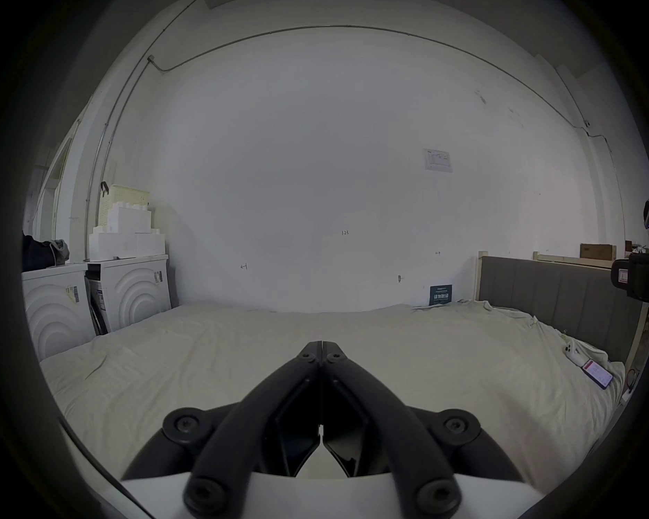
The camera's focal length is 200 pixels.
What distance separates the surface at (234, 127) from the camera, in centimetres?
113.1 centimetres

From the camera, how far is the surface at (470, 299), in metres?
1.141 metres

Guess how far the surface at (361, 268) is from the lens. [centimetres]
116.6 centimetres

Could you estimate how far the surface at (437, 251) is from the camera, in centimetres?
114.2 centimetres

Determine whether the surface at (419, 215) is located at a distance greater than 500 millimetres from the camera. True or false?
True

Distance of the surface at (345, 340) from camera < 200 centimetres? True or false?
True

